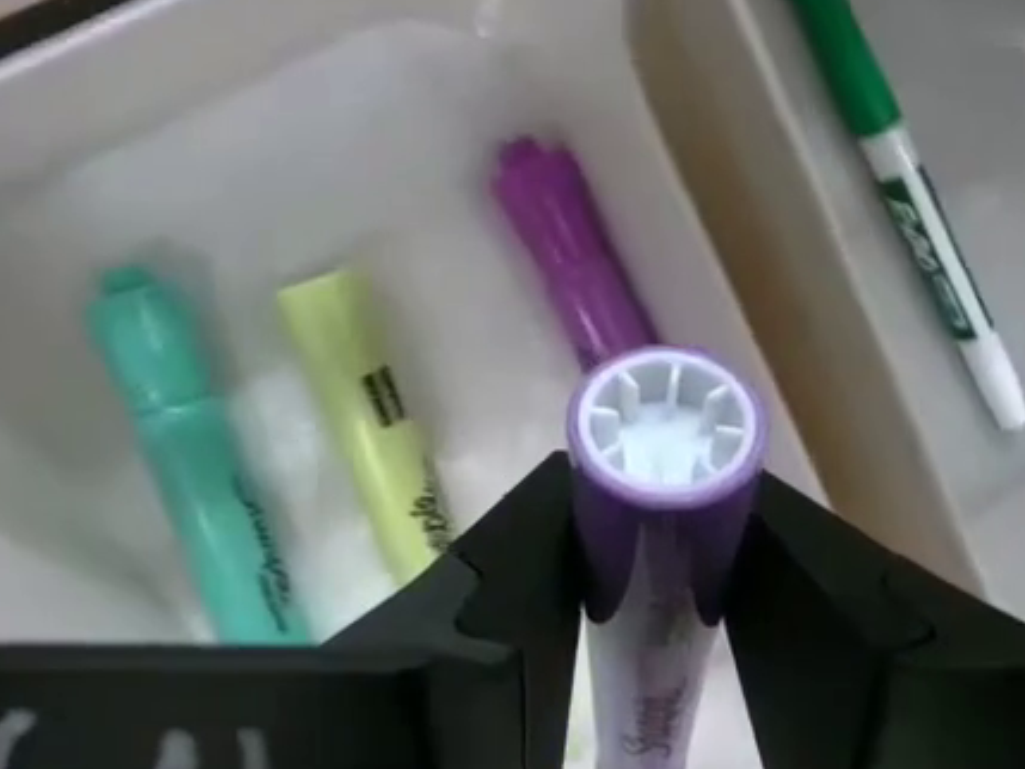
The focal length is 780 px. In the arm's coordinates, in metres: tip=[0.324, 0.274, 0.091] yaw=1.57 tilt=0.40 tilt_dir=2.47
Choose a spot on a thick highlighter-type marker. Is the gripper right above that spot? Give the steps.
Thick highlighter-type marker: pixel (665, 545)
Where the gripper would land: (553, 430)
Gap right in the image ≈ -0.012 m, ignoring height (the point only appears right of the landing spot because of the viewpoint)
Gap up in the image ≈ 0.003 m
Image right, in the arm's axes = (cos(yaw), sin(yaw)) = (cos(1.57), sin(1.57)) = (0.001, 1.000)
Image up, in the arm's axes = (-sin(yaw), cos(yaw)) = (-1.000, 0.001)
Move = gap right · image right + gap up · image up = -0.012 · (0.001, 1.000) + 0.003 · (-1.000, 0.001) = (-0.003, -0.012) m
Goal = tip + move = (0.324, 0.274) + (-0.003, -0.012) = (0.321, 0.262) m
Length of the move = √((-0.003)² + (-0.012)²) = 0.012 m
Lined up (within 0.02 m)? 0.012 < 0.02, so yes
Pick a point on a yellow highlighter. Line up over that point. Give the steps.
Yellow highlighter: pixel (361, 414)
Where the gripper would land: (553, 430)
Gap right in the image ≈ -0.042 m
Gap up in the image ≈ 0.007 m
Image right, in the arm's axes = (cos(yaw), sin(yaw)) = (cos(1.57), sin(1.57)) = (0.001, 1.000)
Image up, in the arm's axes = (-sin(yaw), cos(yaw)) = (-1.000, 0.001)
Move = gap right · image right + gap up · image up = -0.042 · (0.001, 1.000) + 0.007 · (-1.000, 0.001) = (-0.007, -0.042) m
Goal = tip + move = (0.324, 0.274) + (-0.007, -0.042) = (0.317, 0.232) m
Length of the move = √((-0.007)² + (-0.042)²) = 0.043 m
Already lined up (within 0.02 m)? 0.043 ≥ 0.02, so no
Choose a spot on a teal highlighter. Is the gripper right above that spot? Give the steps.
Teal highlighter: pixel (189, 462)
Where the gripper would land: (553, 430)
Gap right in the image ≈ -0.076 m
Gap up in the image ≈ -0.002 m
Image right, in the arm's axes = (cos(yaw), sin(yaw)) = (cos(1.57), sin(1.57)) = (0.001, 1.000)
Image up, in the arm's axes = (-sin(yaw), cos(yaw)) = (-1.000, 0.001)
Move = gap right · image right + gap up · image up = -0.076 · (0.001, 1.000) + (-0.002) · (-1.000, 0.001) = (0.002, -0.076) m
Goal = tip + move = (0.324, 0.274) + (0.002, -0.076) = (0.326, 0.198) m
Length of the move = √(0.002² + (-0.076)²) = 0.076 m
Lined up (within 0.02 m)? 0.076 ≥ 0.02, so no
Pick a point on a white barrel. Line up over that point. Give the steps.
White barrel: pixel (904, 175)
Where the gripper would land: (553, 430)
Gap right in the image ≈ 0.084 m
Gap up in the image ≈ 0.061 m
Image right, in the arm's axes = (cos(yaw), sin(yaw)) = (cos(1.57), sin(1.57)) = (0.001, 1.000)
Image up, in the arm's axes = (-sin(yaw), cos(yaw)) = (-1.000, 0.001)
Move = gap right · image right + gap up · image up = 0.084 · (0.001, 1.000) + 0.061 · (-1.000, 0.001) = (-0.061, 0.084) m
Goal = tip + move = (0.324, 0.274) + (-0.061, 0.084) = (0.263, 0.358) m
Length of the move = √((-0.061)² + 0.084²) = 0.104 m
Already lined up (within 0.02 m)? 0.104 ≥ 0.02, so no
